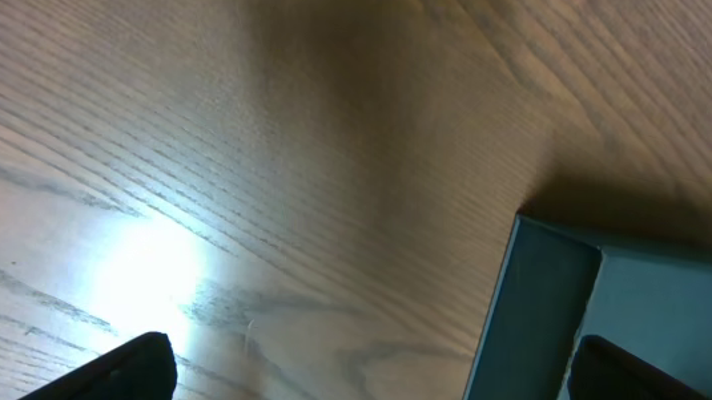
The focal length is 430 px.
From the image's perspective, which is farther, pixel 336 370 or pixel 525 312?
pixel 336 370

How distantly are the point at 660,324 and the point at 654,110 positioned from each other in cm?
15.9

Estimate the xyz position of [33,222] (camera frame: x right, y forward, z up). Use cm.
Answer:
(-17.0, 23.2, -1.2)

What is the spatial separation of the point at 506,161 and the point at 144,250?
0.23 m

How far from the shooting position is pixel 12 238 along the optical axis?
9.10 inches

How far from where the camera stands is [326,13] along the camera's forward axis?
24.2 centimetres

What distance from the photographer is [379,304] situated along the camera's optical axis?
287mm

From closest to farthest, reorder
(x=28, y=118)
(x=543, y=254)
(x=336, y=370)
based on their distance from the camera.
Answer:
(x=28, y=118)
(x=543, y=254)
(x=336, y=370)

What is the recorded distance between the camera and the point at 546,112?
28.5cm

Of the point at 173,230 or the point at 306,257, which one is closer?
the point at 173,230

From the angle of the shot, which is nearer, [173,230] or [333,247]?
[173,230]

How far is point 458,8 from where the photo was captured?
0.844 ft

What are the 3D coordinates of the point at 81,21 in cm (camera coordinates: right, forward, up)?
(-13.6, 21.7, 8.8)

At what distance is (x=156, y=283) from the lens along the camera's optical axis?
0.828ft

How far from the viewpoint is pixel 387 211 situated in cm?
27.5

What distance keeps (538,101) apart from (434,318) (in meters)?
0.16

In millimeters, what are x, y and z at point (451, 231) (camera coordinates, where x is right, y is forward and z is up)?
(64, 288, -21)

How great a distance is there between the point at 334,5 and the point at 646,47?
21.9 cm

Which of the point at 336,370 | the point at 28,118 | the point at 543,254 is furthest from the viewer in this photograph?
the point at 336,370

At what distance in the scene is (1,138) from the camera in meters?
0.22

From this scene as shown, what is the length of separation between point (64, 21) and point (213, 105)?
78 mm

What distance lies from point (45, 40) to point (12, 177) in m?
0.07

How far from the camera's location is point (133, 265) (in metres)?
0.25
